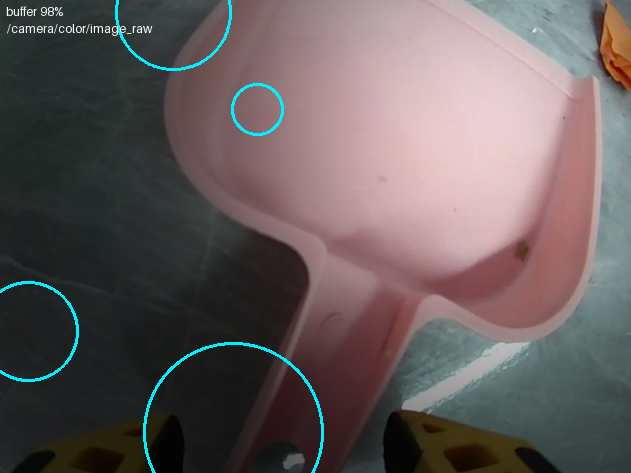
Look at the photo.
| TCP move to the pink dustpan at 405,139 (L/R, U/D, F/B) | right: 37 millimeters, up: 59 millimeters, forward: 62 millimeters |
